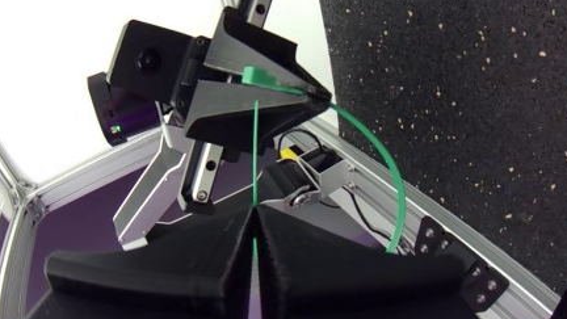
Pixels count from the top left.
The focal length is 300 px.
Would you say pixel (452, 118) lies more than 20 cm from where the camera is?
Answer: yes
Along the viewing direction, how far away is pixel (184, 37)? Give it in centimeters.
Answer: I'd say 16.7 cm.
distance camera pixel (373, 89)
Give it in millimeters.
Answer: I'd say 391 mm.
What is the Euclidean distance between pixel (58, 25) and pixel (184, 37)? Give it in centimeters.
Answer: It's about 61.0 cm.
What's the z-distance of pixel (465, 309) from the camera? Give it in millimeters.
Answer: Roughly 38 mm from the viewpoint.
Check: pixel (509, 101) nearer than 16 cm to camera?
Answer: no
